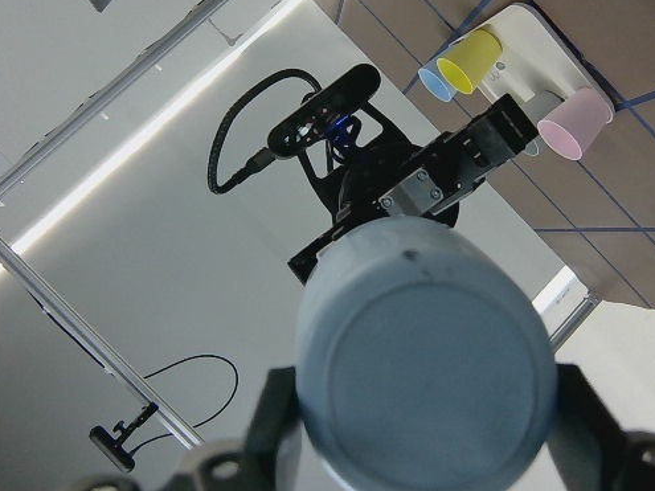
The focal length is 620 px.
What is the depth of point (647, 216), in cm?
103.0
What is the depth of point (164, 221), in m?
2.591
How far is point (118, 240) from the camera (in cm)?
256.0
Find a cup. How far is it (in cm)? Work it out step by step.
Location: (463, 65)
Opposite edges: (448, 81), (494, 35)
Span in the image = √((494 - 448)² + (81 - 35)²) = 65 px
Real span ≈ 10.2 cm
Distance from the camera = focal length · real span / span in the image = 620 · 10.2 / 65 = 97.3 cm
